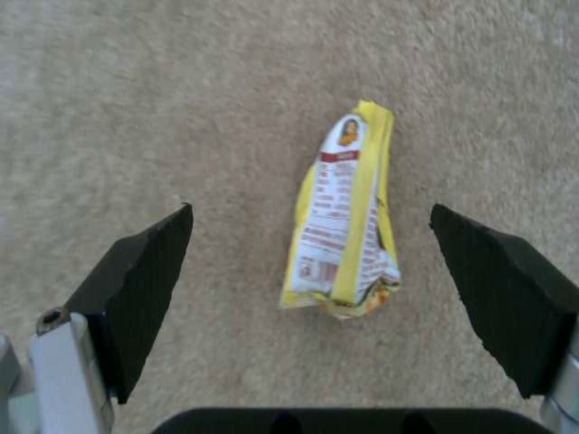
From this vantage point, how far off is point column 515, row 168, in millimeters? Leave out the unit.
191

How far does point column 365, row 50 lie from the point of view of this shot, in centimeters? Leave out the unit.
19.3

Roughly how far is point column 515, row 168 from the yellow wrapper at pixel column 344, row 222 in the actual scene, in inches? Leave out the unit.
5.2

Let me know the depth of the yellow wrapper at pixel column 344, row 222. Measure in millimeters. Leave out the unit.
158

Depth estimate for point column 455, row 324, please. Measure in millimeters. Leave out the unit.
184

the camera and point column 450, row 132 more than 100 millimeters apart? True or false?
True

